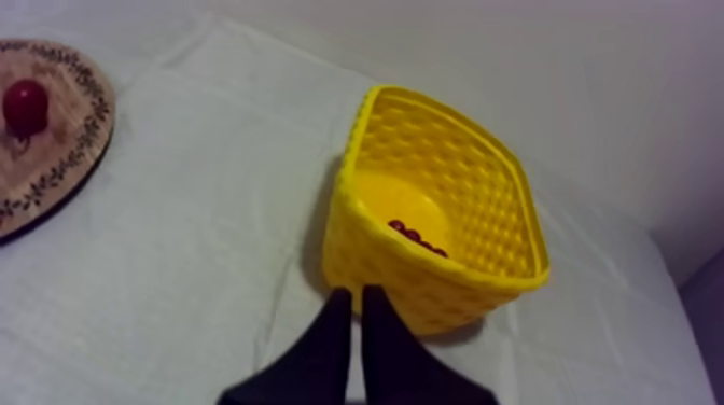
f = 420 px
Could you work out the distance between the lattice-pattern wall at (373, 253) and point (110, 36) (cm)? Answer in JSON.
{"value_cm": 44.1}
Could you work out the distance between point (659, 218) and point (343, 170) (cm)? Answer in JSON.
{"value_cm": 80.0}
Could you work out the distance between point (427, 291) and point (266, 39) (cm)? Answer in JSON.
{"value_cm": 46.3}
Could you work out the distance between point (586, 209) and point (574, 19) (cm)? Answer in JSON.
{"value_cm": 32.3}
what's the gap in depth from the lattice-pattern wall at (373, 253) to point (574, 19)
Give it in cm. Answer in JSON.
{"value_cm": 26.8}
Which object lies further away from the lens, point (586, 209) or point (427, 291)? Answer in JSON.
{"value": "point (586, 209)"}
